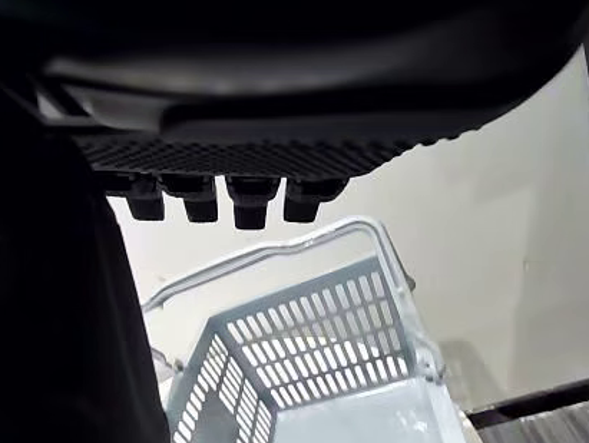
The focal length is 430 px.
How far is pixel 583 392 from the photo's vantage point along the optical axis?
33.75 inches

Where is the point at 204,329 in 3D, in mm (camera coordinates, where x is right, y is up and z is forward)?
(-108, -129, 505)

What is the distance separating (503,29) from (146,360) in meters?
0.085

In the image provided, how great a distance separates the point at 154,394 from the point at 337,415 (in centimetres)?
50.2

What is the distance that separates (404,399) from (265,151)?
1.689ft

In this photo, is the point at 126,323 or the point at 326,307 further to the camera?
the point at 326,307

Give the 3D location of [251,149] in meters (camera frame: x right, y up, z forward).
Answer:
(-0.008, 0.012, 0.075)

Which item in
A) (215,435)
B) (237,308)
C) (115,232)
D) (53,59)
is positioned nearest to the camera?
(53,59)

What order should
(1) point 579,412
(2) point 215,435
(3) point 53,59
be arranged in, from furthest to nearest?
(1) point 579,412
(2) point 215,435
(3) point 53,59

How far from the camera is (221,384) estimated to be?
0.491 metres

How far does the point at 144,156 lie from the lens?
0.075 m

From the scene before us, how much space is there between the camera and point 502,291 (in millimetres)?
889

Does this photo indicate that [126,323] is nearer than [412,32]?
No

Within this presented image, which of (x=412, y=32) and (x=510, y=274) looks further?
(x=510, y=274)

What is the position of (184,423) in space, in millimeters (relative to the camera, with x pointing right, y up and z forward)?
(-107, -197, 409)

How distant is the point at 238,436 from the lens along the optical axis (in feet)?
1.596

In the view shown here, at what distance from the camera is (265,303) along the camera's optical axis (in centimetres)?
55.7

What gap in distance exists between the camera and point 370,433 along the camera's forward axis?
0.502 meters

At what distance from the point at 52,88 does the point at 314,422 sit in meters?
0.567

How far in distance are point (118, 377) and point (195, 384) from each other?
0.406 meters

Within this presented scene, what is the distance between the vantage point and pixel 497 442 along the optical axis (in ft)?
2.714

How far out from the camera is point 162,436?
0.094 m

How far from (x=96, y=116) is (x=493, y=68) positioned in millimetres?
56
